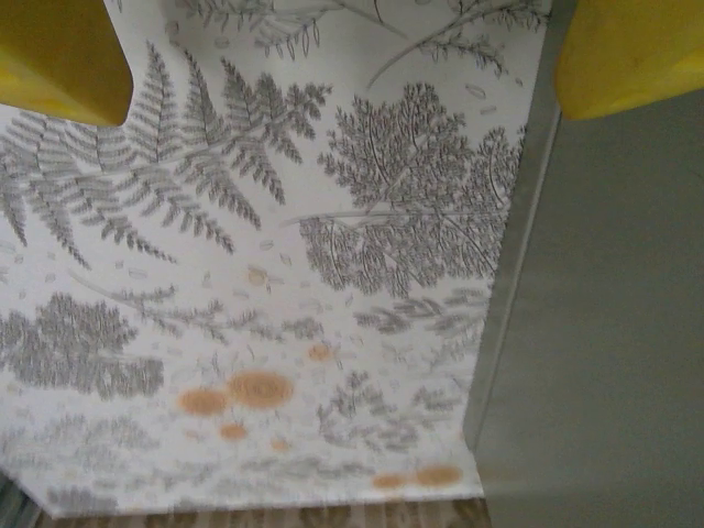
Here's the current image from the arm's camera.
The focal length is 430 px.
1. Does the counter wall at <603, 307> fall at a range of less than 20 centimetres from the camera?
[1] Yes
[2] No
[1]
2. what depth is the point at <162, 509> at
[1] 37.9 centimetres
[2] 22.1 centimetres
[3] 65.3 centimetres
[1]
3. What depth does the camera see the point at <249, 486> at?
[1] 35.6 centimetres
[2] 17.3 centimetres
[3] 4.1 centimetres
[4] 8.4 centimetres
[1]
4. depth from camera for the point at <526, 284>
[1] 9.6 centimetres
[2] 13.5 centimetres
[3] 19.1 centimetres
[3]
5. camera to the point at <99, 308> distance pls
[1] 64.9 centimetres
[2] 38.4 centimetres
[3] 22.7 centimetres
[3]
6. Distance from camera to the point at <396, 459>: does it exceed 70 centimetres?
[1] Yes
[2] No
[2]
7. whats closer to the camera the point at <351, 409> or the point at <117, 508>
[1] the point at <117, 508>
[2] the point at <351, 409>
[2]
